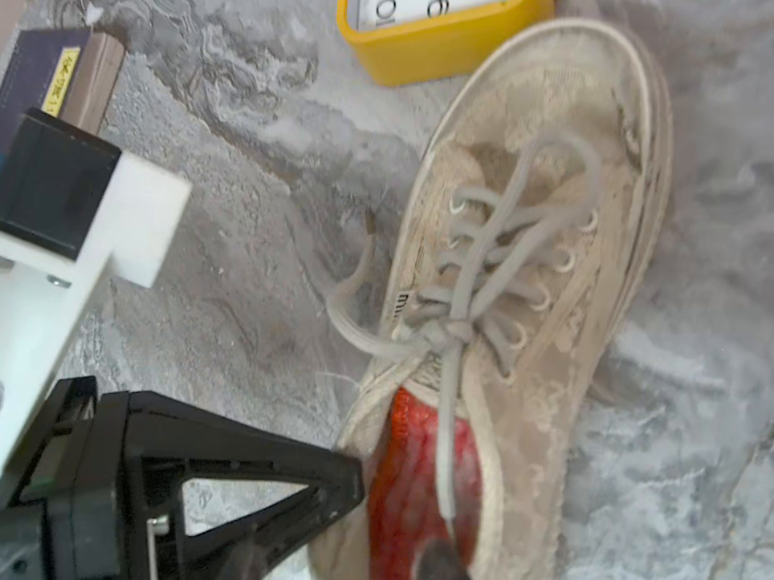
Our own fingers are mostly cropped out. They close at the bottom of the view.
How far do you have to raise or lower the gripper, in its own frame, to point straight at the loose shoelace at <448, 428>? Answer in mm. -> down: 27 mm
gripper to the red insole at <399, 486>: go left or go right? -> right
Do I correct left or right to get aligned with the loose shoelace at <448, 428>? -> right
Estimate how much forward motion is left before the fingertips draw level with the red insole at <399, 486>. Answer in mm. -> 70 mm
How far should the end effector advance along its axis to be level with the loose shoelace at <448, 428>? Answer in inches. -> 2.5 in
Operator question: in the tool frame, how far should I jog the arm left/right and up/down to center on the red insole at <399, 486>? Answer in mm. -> right: 17 mm / down: 55 mm
